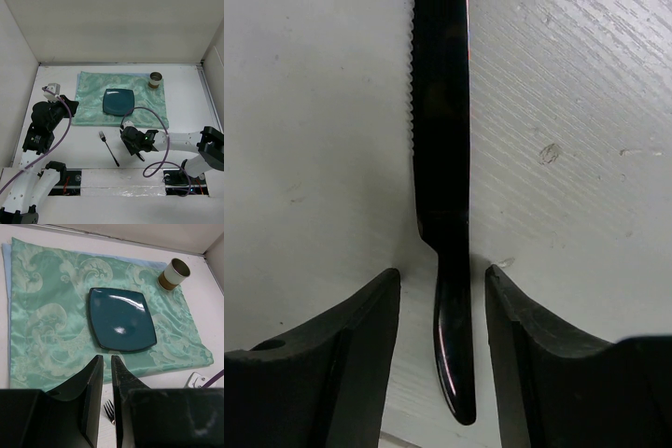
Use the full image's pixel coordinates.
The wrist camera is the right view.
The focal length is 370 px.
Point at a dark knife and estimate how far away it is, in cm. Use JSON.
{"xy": [441, 140], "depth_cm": 12.7}
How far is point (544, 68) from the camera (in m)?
0.12
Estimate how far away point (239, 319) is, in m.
0.16
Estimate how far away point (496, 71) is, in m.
0.12
